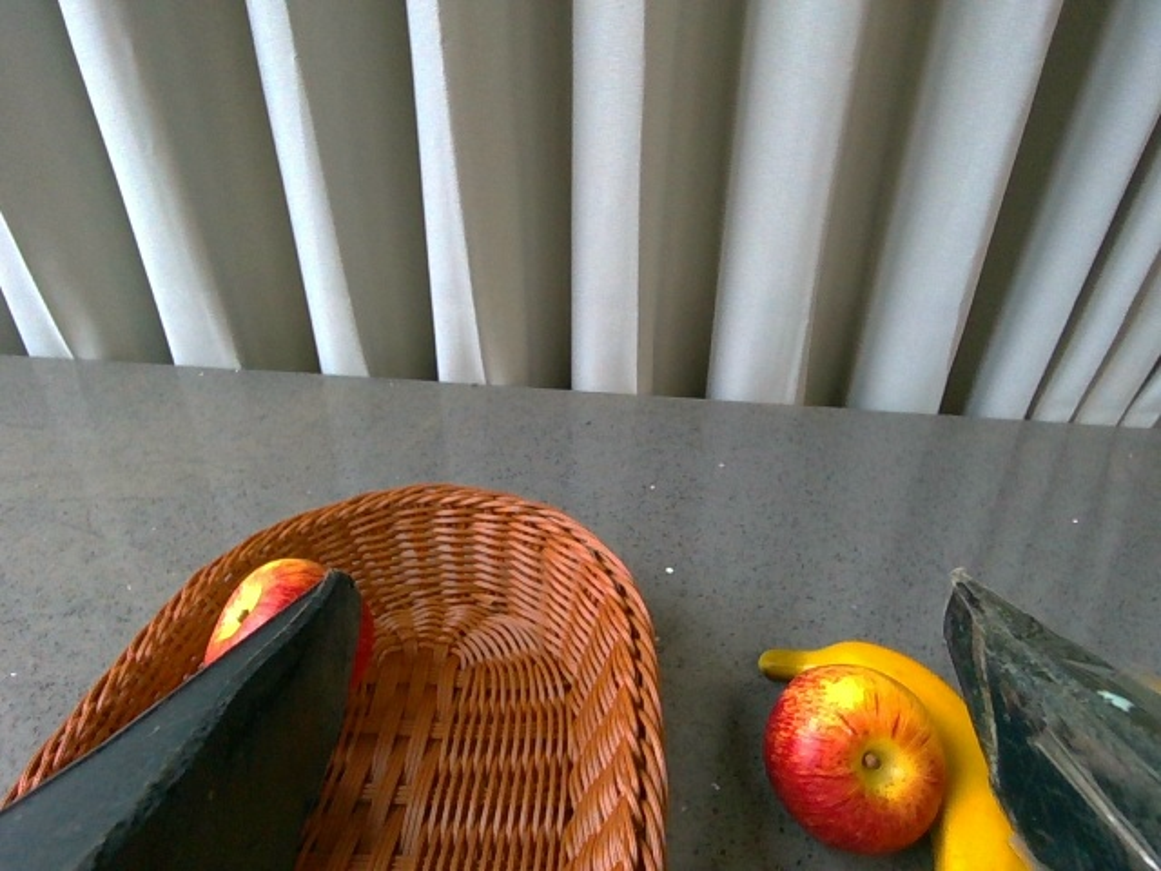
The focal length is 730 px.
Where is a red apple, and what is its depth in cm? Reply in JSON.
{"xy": [857, 770], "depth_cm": 29.1}
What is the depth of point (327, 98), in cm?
56.6
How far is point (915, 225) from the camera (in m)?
0.595
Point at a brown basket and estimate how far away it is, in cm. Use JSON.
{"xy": [501, 739], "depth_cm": 34.6}
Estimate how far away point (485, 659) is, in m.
0.389
